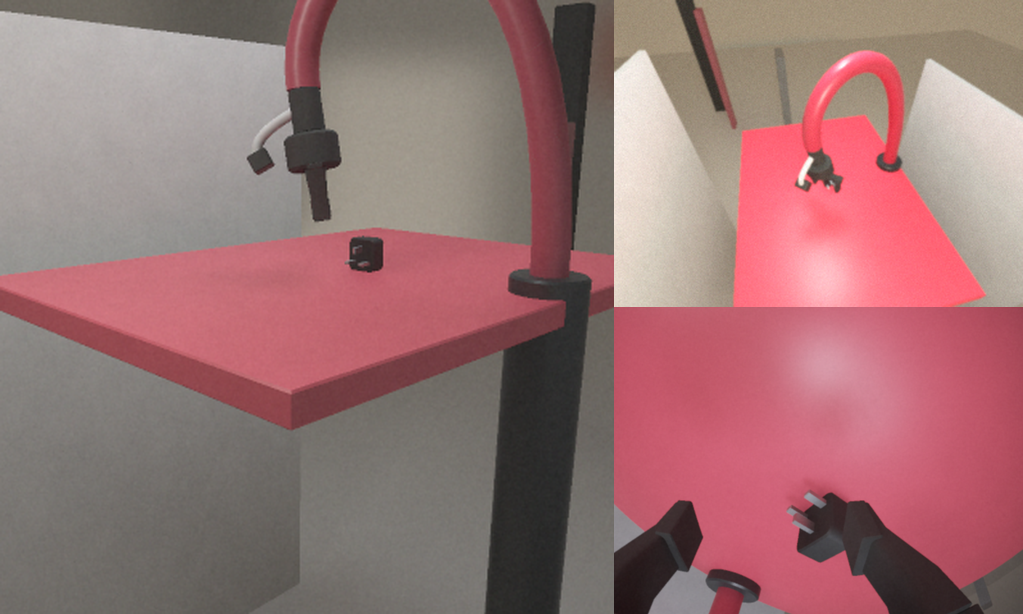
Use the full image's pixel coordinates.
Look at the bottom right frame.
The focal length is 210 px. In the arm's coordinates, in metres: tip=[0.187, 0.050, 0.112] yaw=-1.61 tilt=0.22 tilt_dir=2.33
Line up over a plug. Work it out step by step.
Plug: pixel (821, 527)
Where the gripper would land: (792, 446)
Offset right in the image ≈ 0.025 m
Offset up in the image ≈ -0.043 m
Image right, in the arm's axes = (cos(yaw), sin(yaw)) = (cos(-1.61), sin(-1.61)) = (-0.039, -0.999)
Image up, in the arm's axes = (-sin(yaw), cos(yaw)) = (0.999, -0.039)
Move = offset right · image right + offset up · image up = 0.025 · (-0.039, -0.999) + (-0.043) · (0.999, -0.039) = (-0.044, -0.023) m
Goal = tip + move = (0.187, 0.050) + (-0.044, -0.023) = (0.143, 0.027) m
Length of the move = √((-0.044)² + (-0.023)²) = 0.050 m
Lined up to begin with (within 0.02 m)? 0.050 ≥ 0.02, so no
